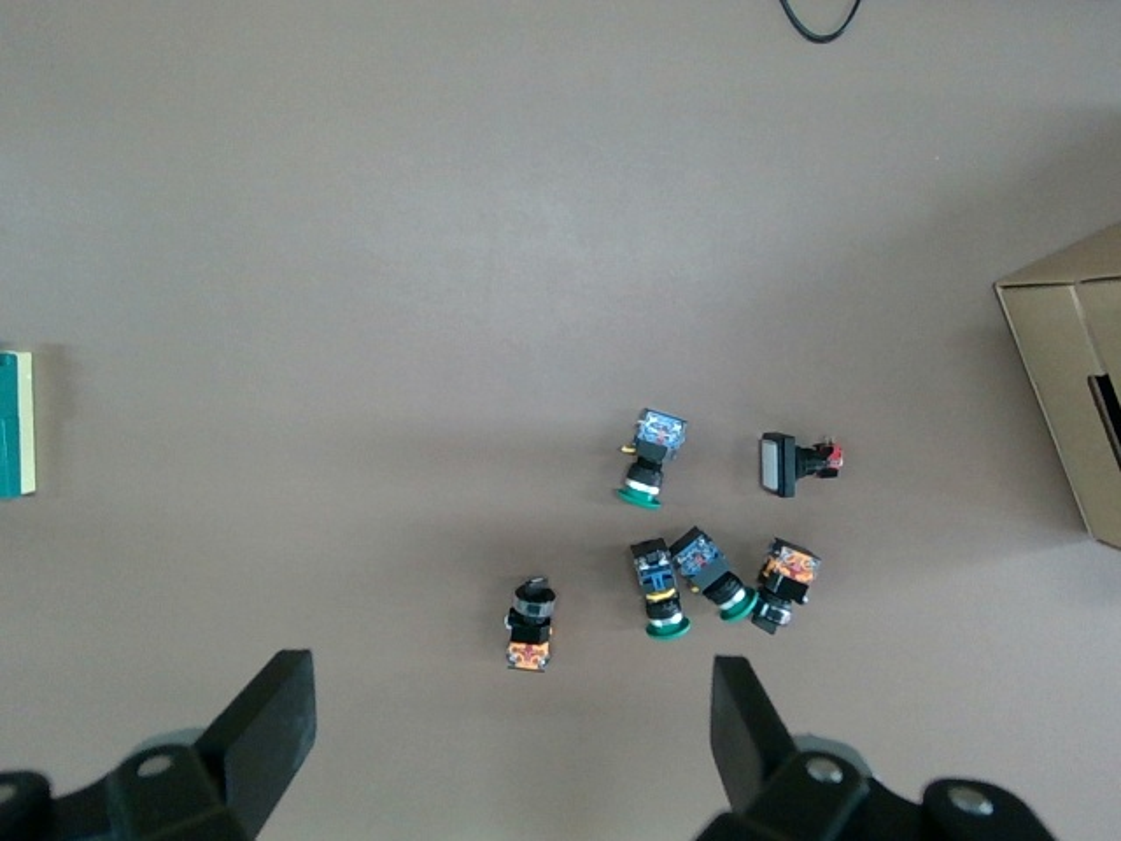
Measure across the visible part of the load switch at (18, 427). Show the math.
True span ≈ 12.1 cm
Opposite edges: (18, 351), (18, 496)
Span in the image = 496 - 351 = 145 px
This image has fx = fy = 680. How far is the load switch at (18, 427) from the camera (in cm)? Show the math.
Depth = focal length · true span / span in the image = 680 · 12.1 / 145 = 56.7 cm
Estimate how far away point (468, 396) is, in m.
0.57
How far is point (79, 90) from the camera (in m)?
0.54
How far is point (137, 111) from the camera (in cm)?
53.9
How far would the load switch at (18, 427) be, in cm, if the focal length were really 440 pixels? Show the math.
Depth = focal length · true span / span in the image = 440 · 12.1 / 145 = 36.7 cm
